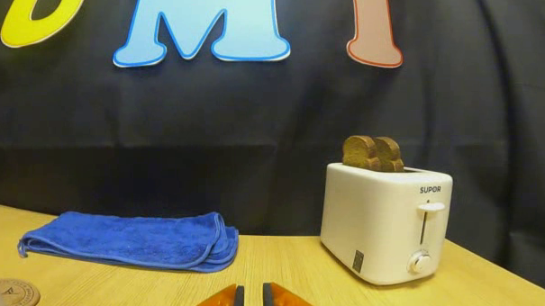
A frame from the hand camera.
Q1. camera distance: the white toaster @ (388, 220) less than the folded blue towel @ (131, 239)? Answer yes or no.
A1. Yes.

